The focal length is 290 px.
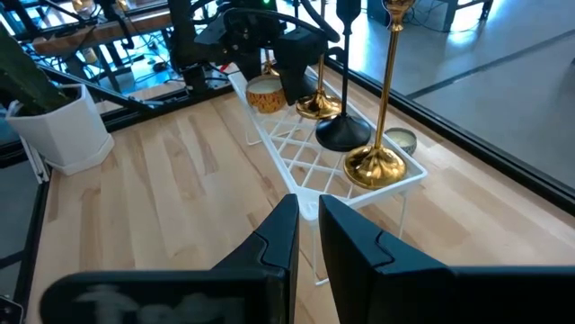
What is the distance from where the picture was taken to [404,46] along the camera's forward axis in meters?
3.054

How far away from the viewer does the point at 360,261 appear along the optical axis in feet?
0.222

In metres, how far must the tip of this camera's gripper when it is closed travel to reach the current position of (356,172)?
0.208

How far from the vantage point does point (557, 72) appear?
2.385m

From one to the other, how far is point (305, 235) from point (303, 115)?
17.6cm

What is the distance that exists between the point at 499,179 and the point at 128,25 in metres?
1.611

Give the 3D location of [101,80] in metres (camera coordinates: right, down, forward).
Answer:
(-1.424, -0.629, 2.258)

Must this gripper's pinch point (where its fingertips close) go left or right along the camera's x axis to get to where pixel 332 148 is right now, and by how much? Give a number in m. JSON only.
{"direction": "right", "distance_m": 0.046}

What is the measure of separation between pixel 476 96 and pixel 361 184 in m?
2.469

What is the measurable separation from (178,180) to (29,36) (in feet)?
4.790

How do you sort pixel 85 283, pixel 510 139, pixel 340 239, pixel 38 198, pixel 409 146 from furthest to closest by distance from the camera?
pixel 510 139 → pixel 38 198 → pixel 409 146 → pixel 340 239 → pixel 85 283

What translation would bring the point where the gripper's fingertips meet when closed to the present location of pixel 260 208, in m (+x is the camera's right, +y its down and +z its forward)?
(-0.051, 0.058, 0.375)

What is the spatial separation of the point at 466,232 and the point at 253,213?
31.5cm

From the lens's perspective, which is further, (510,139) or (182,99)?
(510,139)

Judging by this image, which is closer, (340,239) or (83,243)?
(340,239)

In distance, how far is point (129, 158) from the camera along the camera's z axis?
2.036ft

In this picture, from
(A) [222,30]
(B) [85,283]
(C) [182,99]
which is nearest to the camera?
(B) [85,283]

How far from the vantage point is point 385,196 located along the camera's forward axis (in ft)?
0.949

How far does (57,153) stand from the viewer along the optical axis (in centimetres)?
57.0

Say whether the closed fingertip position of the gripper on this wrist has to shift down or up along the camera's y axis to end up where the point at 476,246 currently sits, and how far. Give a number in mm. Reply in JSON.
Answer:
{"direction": "down", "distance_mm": 96}

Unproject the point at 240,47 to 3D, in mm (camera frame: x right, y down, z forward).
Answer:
(-52, -132, 339)

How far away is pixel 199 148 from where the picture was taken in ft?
2.039

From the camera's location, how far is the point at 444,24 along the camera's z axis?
3145 mm

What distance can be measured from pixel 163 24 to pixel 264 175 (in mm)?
1298

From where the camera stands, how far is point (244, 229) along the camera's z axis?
1.499 feet

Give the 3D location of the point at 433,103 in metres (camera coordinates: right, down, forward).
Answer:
(1.144, -0.445, 2.253)

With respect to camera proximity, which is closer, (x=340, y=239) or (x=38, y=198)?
(x=340, y=239)
